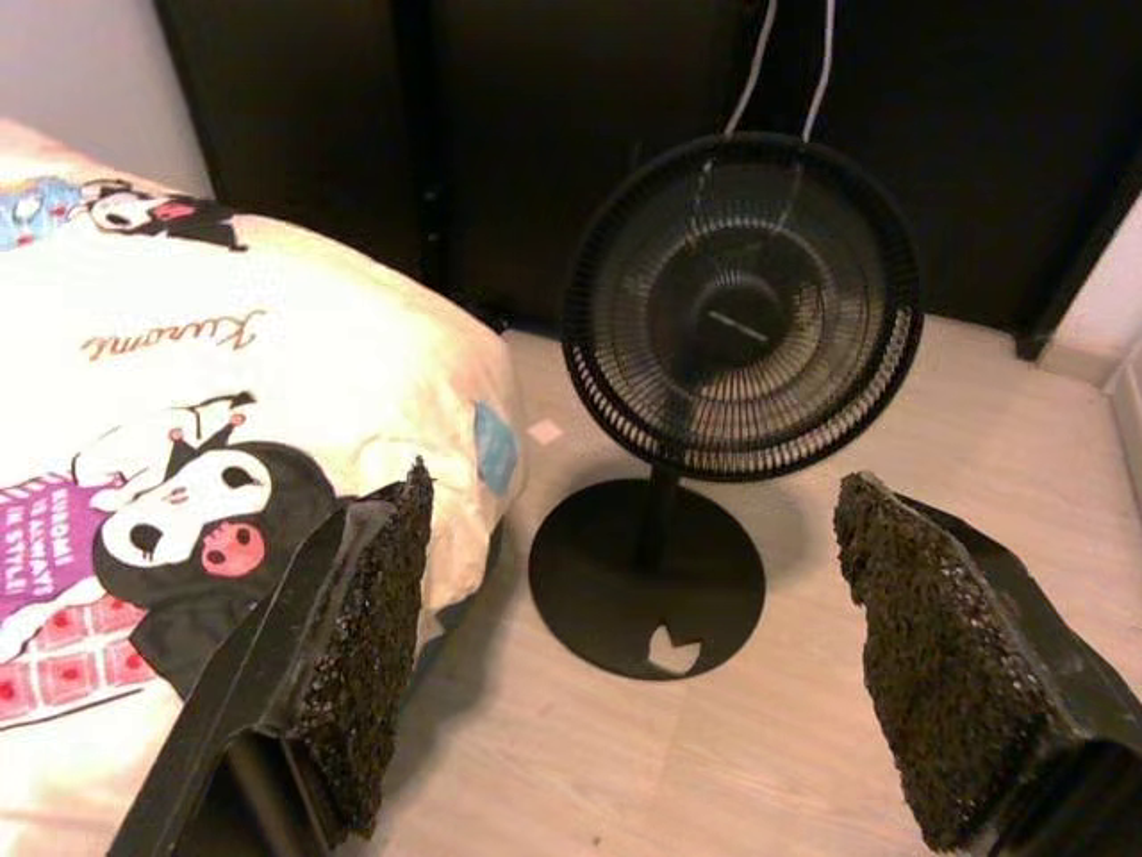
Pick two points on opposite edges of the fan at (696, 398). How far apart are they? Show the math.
True span ≈ 27.4 cm
Opposite edges: (565, 319), (807, 464)
Span in the image = √((807 − 565)² + (464 − 319)²) = 282 px
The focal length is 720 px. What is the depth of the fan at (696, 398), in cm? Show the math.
Depth = focal length × true span ÷ span in the image = 720 × 27.4 ÷ 282 = 70.0 cm
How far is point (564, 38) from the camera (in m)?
0.96
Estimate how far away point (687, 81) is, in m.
0.94
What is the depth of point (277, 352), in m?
0.59
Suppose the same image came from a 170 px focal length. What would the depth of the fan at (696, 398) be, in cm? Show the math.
Depth = focal length × true span ÷ span in the image = 170 × 27.4 ÷ 282 = 16.5 cm
